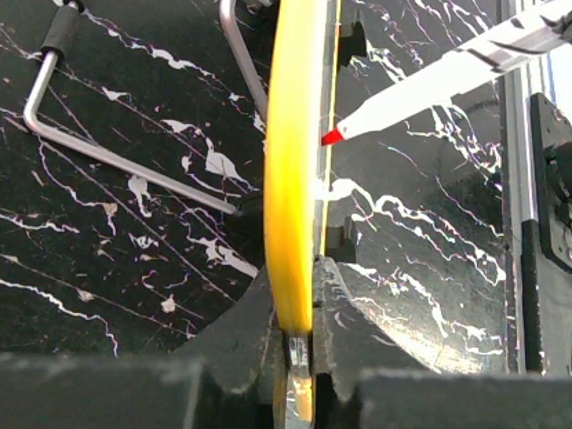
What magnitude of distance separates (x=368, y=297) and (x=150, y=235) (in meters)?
0.136

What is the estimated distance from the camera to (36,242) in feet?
0.697

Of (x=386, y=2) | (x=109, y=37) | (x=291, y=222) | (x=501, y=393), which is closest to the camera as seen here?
(x=501, y=393)

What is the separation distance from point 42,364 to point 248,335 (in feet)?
0.209

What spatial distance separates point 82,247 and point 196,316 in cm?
5.8

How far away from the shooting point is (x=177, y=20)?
11.57 inches

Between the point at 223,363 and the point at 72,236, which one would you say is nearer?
the point at 223,363

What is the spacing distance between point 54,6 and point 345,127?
185mm

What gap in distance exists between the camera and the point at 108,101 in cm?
25.2

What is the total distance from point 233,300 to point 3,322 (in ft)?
0.324

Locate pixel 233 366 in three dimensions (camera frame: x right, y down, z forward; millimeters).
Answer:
(-8, 23, 82)

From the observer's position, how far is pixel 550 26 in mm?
106

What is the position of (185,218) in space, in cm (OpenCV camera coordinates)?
(-4.7, 0.2, 25.6)

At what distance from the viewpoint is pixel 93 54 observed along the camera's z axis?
255mm

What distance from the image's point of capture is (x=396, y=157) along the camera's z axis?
37.7cm

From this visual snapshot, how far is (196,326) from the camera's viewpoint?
242 mm

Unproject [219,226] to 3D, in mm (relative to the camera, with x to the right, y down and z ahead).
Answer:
(-33, 6, 267)

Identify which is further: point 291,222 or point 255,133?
point 255,133

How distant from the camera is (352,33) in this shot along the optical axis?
0.344 m

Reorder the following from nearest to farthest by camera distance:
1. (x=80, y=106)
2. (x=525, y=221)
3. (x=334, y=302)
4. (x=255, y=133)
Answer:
1. (x=334, y=302)
2. (x=80, y=106)
3. (x=255, y=133)
4. (x=525, y=221)

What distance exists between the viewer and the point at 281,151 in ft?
0.211

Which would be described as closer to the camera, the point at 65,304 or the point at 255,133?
the point at 65,304

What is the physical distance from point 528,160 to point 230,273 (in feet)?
1.204
